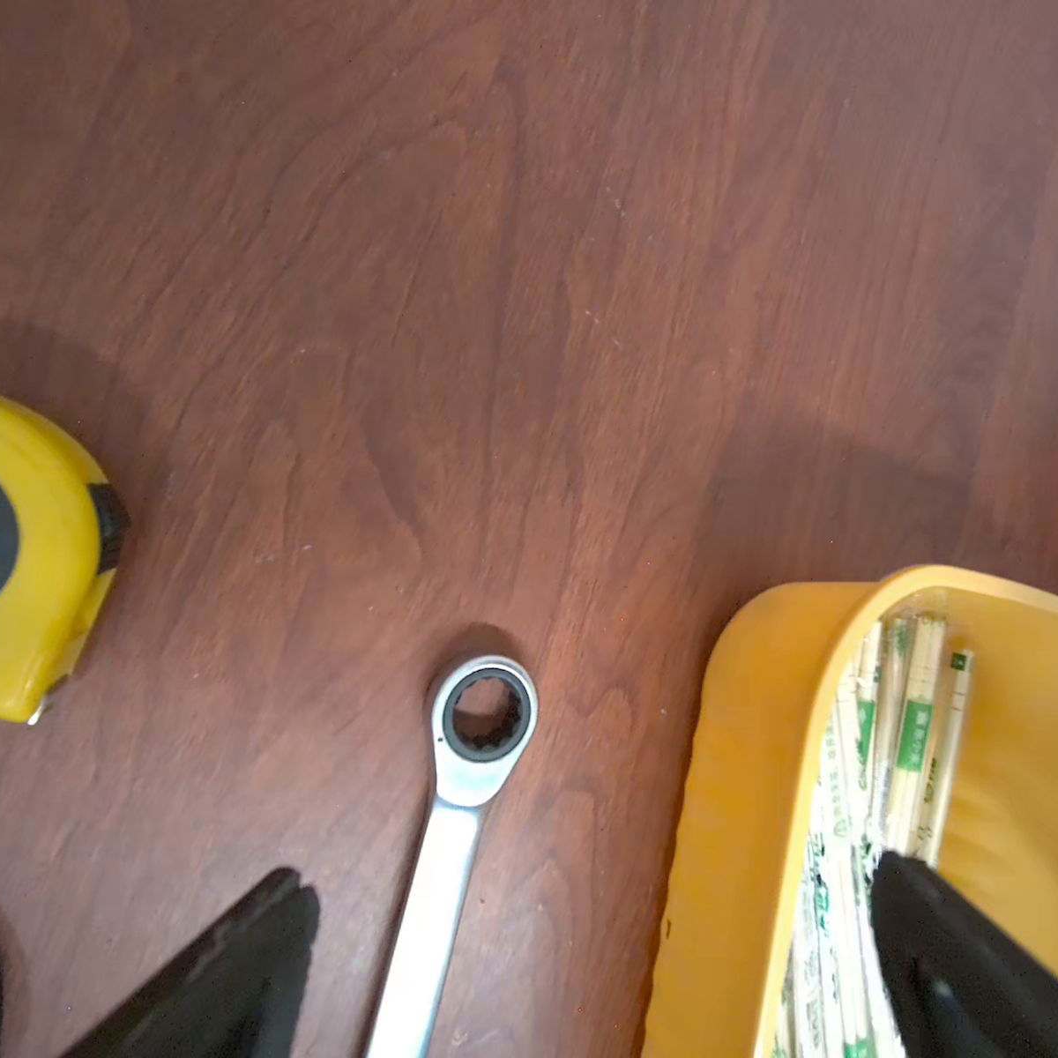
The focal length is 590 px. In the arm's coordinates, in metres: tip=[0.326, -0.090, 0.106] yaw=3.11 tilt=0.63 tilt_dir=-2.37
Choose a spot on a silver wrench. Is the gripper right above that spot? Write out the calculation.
Silver wrench: pixel (475, 765)
Going straight down, the gripper lands at: (466, 709)
Offset right in the picture ≈ 0.000 m
Offset up in the picture ≈ -0.013 m
Picture right, in the arm's axes = (cos(yaw), sin(yaw)) = (cos(3.11), sin(3.11)) = (-1.000, 0.032)
Picture up, in the arm's axes = (-sin(yaw), cos(yaw)) = (-0.032, -1.000)
Move = offset right × picture right + offset up × picture up = 0.000 × (-1.000, 0.032) + (-0.013) × (-0.032, -1.000) = (0.000, 0.013) m
Target = tip + move = (0.326, -0.090) + (0.000, 0.013) = (0.326, -0.077) m
Distance to move = √(0.000² + 0.013²) = 0.013 m
Lined up (within 0.02 m)? 0.013 < 0.02, so yes
